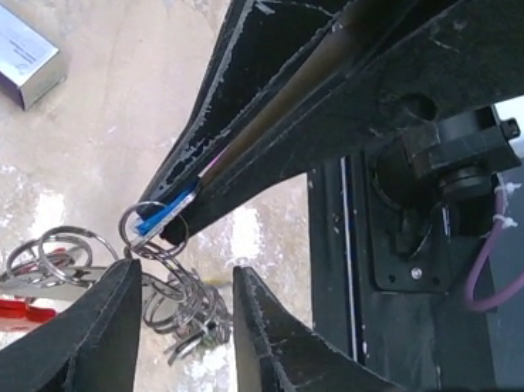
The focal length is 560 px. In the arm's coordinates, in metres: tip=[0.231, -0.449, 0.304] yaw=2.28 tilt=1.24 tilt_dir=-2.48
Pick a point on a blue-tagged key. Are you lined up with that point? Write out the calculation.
Blue-tagged key: at (166, 213)
Where the gripper would land if lowered straight down: (143, 362)
Gap right in the picture ~ -0.006 m, ignoring height (the point only appears right of the landing spot because of the viewpoint)
Gap up in the picture ~ 0.013 m
Picture right, in the arm's axes = (cos(yaw), sin(yaw)) = (cos(2.28), sin(2.28)) = (-0.651, 0.759)
Picture up, in the arm's axes = (-sin(yaw), cos(yaw)) = (-0.759, -0.651)
Move = gap right * picture right + gap up * picture up = -0.006 * (-0.651, 0.759) + 0.013 * (-0.759, -0.651) = (-0.006, -0.013) m
New position = tip + move = (0.231, -0.449) + (-0.006, -0.013) = (0.225, -0.462) m
Distance to move = sqrt((-0.006)**2 + (-0.013)**2) = 0.014 m
Lined up (within 0.02 m)? 0.014 < 0.02, so yes
